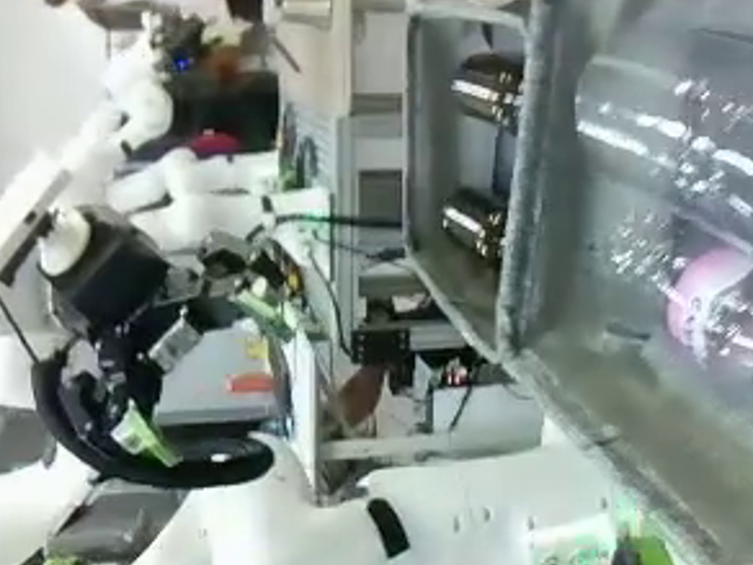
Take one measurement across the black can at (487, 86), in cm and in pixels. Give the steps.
Physical size ≈ 4.8 cm
Opposite edges: (479, 117), (497, 55)
Size in the image = √((497 − 479)² + (117 − 55)²) = 65 px
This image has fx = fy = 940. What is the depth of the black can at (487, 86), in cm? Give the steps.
Depth = focal length × physical size / size in the image = 940 × 4.8 / 65 = 69.4 cm
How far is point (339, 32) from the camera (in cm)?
198.8
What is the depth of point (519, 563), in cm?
86.4
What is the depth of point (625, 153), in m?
0.48
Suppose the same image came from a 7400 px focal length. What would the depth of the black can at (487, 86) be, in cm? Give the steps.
Depth = focal length × physical size / size in the image = 7400 × 4.8 / 65 = 546.5 cm
